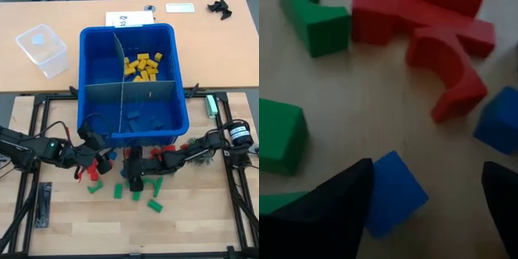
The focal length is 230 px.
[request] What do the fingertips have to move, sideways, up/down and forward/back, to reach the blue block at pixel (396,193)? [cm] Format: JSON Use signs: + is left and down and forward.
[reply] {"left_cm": 1.4, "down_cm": 0.9, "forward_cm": -0.6}
